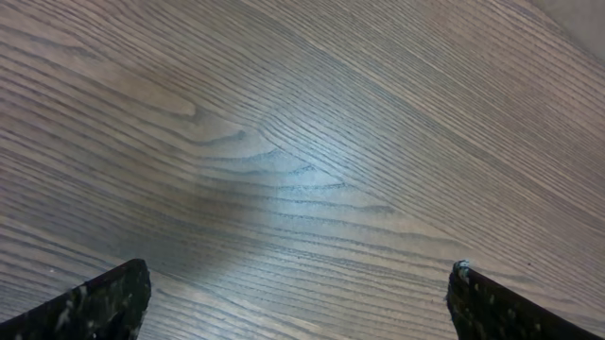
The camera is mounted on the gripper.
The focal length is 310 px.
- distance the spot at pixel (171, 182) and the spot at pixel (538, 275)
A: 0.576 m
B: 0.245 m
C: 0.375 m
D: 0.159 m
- C
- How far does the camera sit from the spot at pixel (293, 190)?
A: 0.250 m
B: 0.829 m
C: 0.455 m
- A
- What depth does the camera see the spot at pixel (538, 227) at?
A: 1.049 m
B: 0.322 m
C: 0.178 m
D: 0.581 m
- B
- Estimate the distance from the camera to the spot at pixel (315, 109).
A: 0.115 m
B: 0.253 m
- B
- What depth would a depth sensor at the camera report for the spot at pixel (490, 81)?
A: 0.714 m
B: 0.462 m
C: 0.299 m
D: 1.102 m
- C
